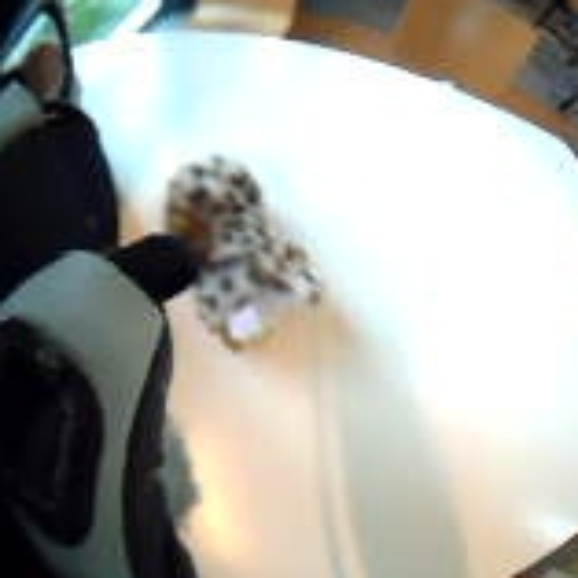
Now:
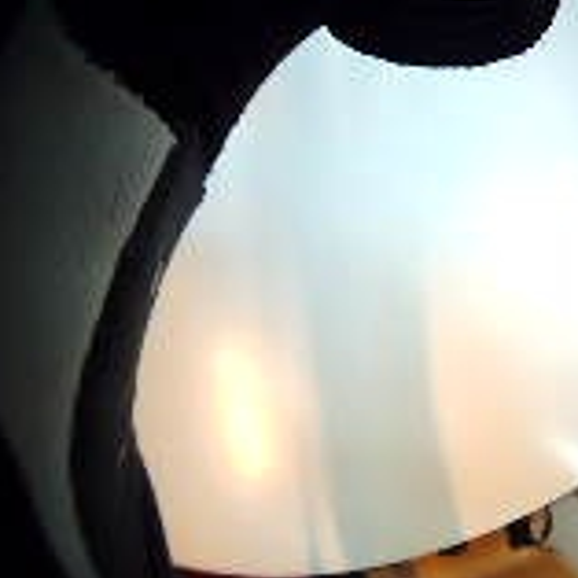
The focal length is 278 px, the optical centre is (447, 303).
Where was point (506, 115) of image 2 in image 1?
[461, 276]
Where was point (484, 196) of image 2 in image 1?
[443, 347]
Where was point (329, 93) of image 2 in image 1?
[326, 270]
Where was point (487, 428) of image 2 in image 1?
[451, 517]
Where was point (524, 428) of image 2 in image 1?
[482, 515]
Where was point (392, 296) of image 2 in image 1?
[376, 427]
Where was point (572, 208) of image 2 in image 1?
[514, 343]
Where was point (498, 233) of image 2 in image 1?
[454, 374]
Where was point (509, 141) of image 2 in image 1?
[463, 298]
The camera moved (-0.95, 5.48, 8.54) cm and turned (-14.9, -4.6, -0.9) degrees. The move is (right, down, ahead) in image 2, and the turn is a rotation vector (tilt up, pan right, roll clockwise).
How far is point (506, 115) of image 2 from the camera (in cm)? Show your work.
In image 1: (461, 276)
Lens distortion: too large to triangulate
Depth by eye ≈ 21.4 cm
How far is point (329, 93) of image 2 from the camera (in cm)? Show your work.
In image 1: (326, 270)
Lens distortion: too large to triangulate
Depth by eye ≈ 16.3 cm
